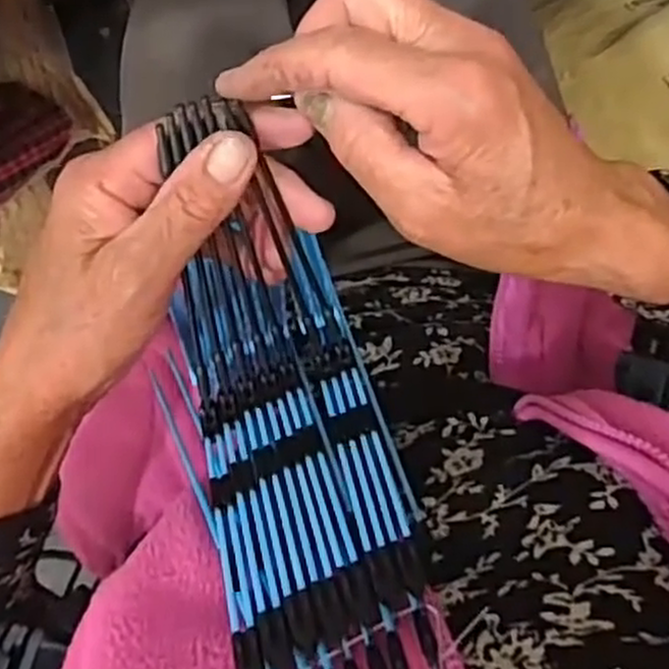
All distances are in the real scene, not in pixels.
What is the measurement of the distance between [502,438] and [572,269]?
0.082m

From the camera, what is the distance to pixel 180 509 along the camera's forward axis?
1.020ft

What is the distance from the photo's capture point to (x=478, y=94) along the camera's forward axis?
0.236 metres

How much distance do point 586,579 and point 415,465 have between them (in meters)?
0.087

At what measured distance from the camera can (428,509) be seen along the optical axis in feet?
0.975

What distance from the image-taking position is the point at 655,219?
27.3 cm

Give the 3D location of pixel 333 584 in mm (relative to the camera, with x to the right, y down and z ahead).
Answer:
(-1, 68, 248)

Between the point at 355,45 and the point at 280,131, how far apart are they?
5.2cm

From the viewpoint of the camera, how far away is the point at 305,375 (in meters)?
0.324

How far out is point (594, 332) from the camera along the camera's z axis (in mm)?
428

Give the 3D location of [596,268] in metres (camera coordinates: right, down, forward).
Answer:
(0.090, -0.026, 0.275)

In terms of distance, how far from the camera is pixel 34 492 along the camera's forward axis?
1.068ft

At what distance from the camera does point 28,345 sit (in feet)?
0.910

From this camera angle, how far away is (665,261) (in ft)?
0.904

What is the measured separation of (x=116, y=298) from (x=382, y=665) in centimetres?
13.4

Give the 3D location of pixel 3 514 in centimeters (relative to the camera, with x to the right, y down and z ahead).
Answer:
(-12.8, 6.5, 31.7)
